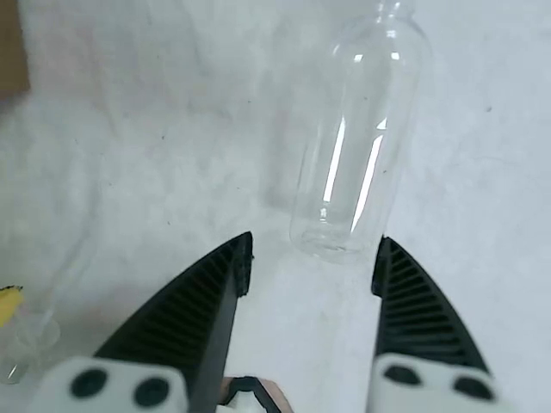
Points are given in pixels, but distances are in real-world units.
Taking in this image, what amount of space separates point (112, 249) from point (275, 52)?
0.131 m

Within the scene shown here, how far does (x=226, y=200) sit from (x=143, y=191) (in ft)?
0.138

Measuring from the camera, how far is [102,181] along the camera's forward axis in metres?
0.196

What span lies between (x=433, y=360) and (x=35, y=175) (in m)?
0.195

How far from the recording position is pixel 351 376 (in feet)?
0.777

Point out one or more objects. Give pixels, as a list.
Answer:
- clear bottle (357, 146)

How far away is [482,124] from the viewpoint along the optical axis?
0.602ft

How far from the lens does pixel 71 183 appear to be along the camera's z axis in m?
0.196

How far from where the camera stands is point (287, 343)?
229 millimetres

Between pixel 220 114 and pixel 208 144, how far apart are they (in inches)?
0.60

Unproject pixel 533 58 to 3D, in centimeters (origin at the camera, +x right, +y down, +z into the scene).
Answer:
(11.7, -6.4, 17.3)

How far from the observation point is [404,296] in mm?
103

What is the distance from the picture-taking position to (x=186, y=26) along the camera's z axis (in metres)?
0.170

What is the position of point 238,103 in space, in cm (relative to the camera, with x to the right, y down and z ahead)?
(-1.5, -4.6, 18.1)

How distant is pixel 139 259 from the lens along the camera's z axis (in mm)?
210
